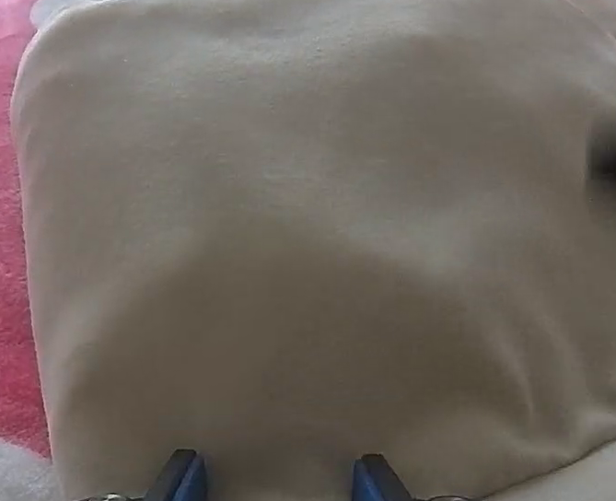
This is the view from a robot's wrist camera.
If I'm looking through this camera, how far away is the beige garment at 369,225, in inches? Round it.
approx. 7 in
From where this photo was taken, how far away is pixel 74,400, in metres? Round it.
approx. 0.14 m
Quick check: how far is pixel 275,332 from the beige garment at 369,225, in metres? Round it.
approx. 0.04 m
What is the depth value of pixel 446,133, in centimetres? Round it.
approx. 19 cm
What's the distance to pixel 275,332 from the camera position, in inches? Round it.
approx. 6 in
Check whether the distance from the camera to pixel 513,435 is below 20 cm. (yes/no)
yes
